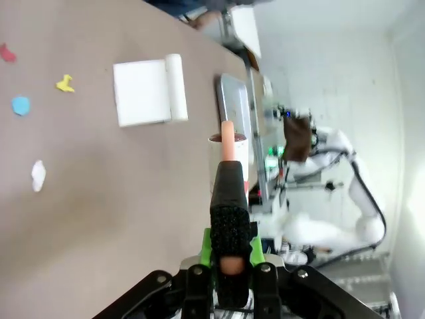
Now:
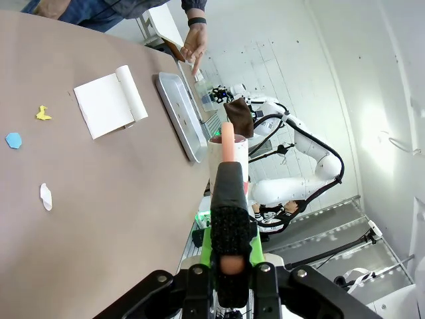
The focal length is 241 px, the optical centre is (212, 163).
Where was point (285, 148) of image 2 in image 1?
[333, 185]
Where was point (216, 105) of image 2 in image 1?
[277, 122]
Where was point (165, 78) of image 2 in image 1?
[227, 81]
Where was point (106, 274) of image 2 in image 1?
[83, 275]
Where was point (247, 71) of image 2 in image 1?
[317, 98]
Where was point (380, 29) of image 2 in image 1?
out of view
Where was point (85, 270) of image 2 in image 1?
[59, 265]
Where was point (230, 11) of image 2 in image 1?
[314, 33]
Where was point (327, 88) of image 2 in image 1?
[391, 137]
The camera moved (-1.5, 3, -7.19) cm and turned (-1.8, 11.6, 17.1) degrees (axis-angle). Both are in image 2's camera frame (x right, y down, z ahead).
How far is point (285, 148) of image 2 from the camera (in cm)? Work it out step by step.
Same point in image 1: (333, 185)
Lens distortion: too large to triangulate
Depth by eye ≈ 256.9 cm
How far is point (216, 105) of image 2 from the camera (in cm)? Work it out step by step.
Same point in image 1: (277, 122)
Lens distortion: small
Without the rotation = (277, 122) rotated by (1.8, -11.6, -17.1) degrees = (212, 106)
Shift in x = 212 - 216 = -4 px, too small to triangulate
Depth by eye ≈ 265.8 cm
